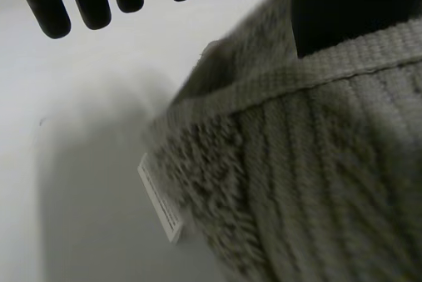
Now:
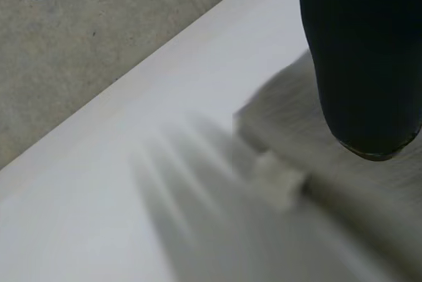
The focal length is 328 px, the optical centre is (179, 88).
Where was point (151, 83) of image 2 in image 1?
[7, 9]
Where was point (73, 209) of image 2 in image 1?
out of view
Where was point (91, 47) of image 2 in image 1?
out of view
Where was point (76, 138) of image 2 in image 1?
out of view
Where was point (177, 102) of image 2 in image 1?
[7, 31]
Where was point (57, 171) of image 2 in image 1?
out of view
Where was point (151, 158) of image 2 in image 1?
out of view
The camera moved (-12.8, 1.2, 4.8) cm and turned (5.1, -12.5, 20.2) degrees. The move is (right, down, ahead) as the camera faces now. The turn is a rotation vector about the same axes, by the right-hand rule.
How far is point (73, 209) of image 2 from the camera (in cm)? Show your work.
Same point in image 1: out of view, so can't triangulate
Depth by eye ≈ 33.9 cm
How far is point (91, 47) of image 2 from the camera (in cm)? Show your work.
Same point in image 1: out of view, so can't triangulate
Depth by eye ≈ 62.7 cm
